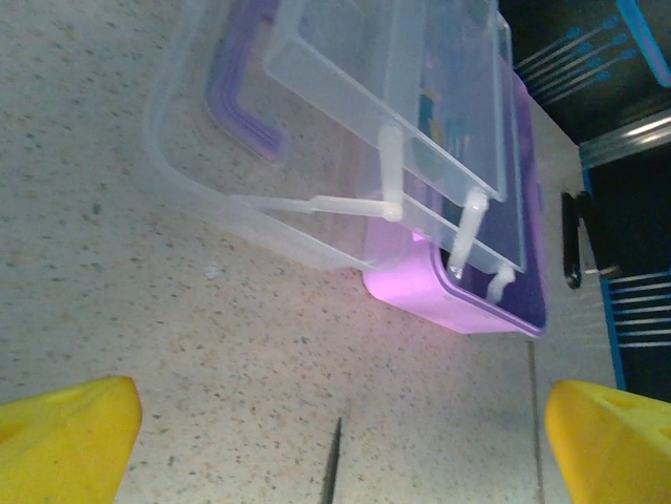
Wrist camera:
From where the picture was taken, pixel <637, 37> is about 563 millimeters away.
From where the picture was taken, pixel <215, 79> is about 253 millimeters away.
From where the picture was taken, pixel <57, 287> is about 177 millimeters away.
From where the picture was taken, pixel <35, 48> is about 193 millimeters away.
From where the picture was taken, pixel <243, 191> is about 251 millimeters away.
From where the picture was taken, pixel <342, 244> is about 292 millimeters away.
